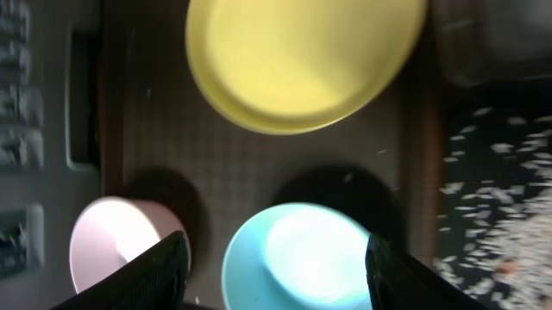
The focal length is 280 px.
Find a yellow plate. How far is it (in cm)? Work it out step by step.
Pixel: (296, 59)
Endpoints: (191, 67), (399, 67)
Span in the image = 399 - 191 = 208 px
True span ≈ 16.8 cm
Distance from the camera = focal length · true span / span in the image = 280 · 16.8 / 208 = 22.6 cm
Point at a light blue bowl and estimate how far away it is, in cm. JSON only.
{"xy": [260, 288], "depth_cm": 22.6}
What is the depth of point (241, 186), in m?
0.25
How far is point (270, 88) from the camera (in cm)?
23.7
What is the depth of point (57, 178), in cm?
27.7
